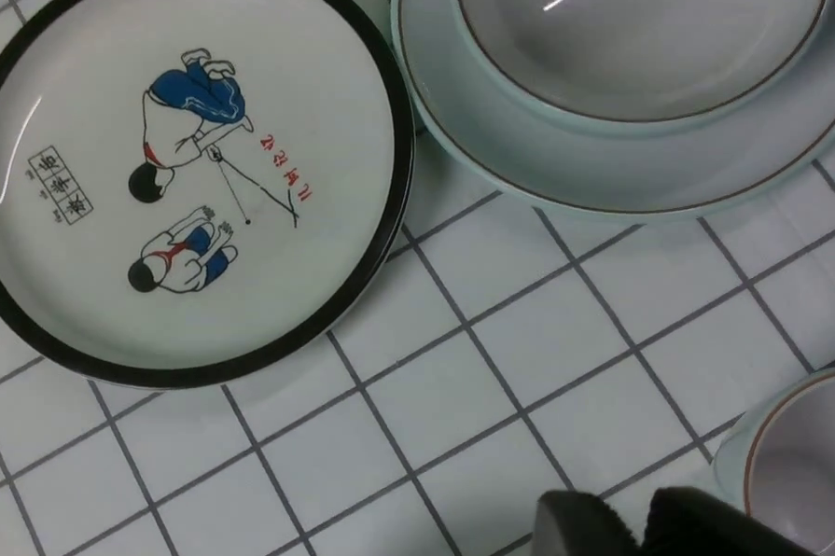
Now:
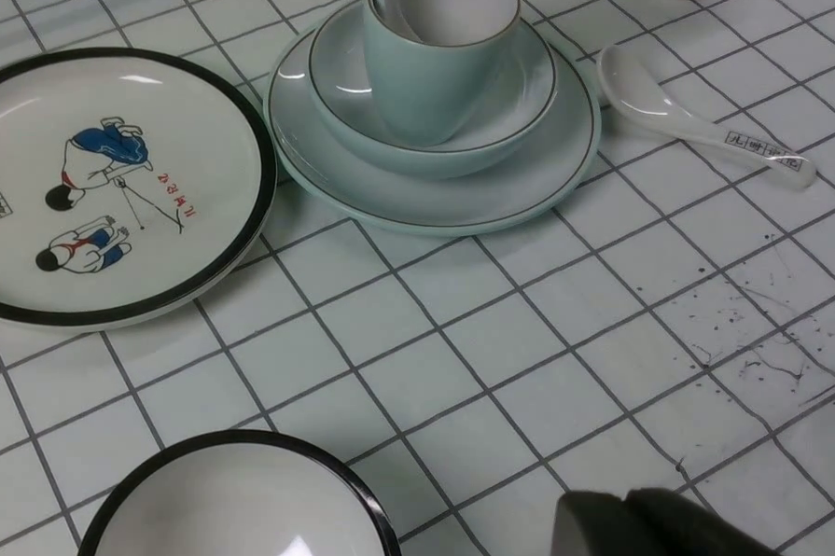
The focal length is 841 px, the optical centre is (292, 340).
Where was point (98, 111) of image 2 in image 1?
[178, 42]
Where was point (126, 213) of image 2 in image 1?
[226, 200]
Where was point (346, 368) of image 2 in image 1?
[512, 410]
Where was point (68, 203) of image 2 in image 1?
[156, 191]
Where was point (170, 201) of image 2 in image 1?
[279, 177]
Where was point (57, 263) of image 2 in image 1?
[153, 280]
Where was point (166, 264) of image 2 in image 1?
[281, 276]
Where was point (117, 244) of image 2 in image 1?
[220, 249]
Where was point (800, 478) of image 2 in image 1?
out of view
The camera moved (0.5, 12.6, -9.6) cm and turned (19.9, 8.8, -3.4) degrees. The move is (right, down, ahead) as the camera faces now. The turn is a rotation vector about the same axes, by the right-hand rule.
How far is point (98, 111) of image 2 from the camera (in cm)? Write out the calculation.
Same point in image 1: (178, 42)
Lens distortion: small
Without the rotation = (178, 42) rotated by (-19.9, -8.8, 3.4) degrees = (62, 332)
Parallax in y = 332 - 111 = 221 px
Pixels from centre = 332 - 340 = -8 px
Depth = (focal length * move down - pixels from centre * move ahead) / parallax = (841 * 12.6 - (-8) * (-9.6)) / 221 = (10596.6 - 76.8) / 221 = 10519.8 / 221 = 47.6 cm
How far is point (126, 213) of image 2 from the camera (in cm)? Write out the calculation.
Same point in image 1: (226, 200)
Lens distortion: small
Without the rotation = (226, 200) rotated by (-19.9, -8.8, 3.4) degrees = (92, 488)
Parallax in y = 488 - 213 = 275 px
Pixels from centre = 488 - 340 = 148 px
Depth = (focal length * move down - pixels from centre * move ahead) / parallax = (841 * 12.6 - 148 * (-9.6)) / 275 = (10596.6 - (-1420.8)) / 275 = 12017.4 / 275 = 43.7 cm
